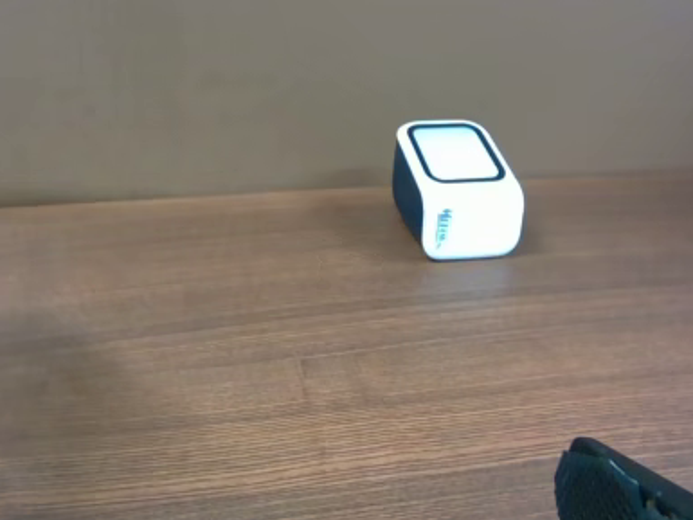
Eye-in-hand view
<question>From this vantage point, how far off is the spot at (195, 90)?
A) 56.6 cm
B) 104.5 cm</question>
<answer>A</answer>
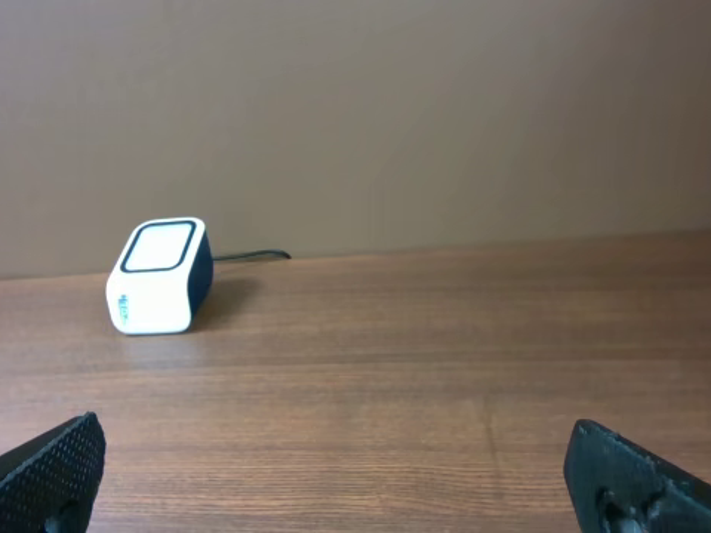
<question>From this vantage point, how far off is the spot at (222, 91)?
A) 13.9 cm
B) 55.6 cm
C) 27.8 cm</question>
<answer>B</answer>
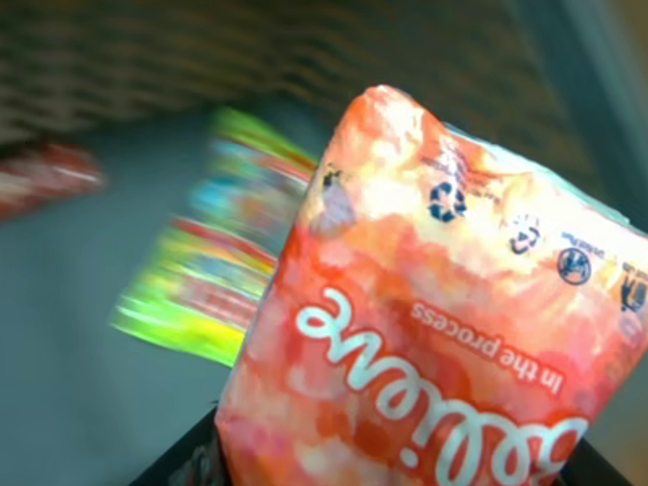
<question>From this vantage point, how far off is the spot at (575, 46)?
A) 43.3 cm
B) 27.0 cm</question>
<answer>B</answer>
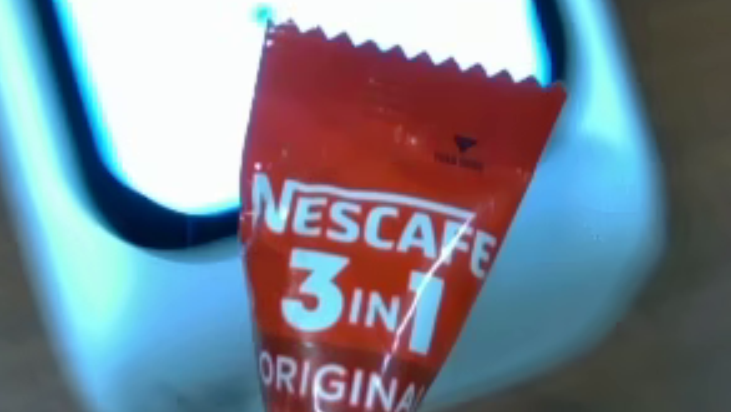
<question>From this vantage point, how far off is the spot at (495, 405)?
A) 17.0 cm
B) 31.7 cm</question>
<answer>A</answer>
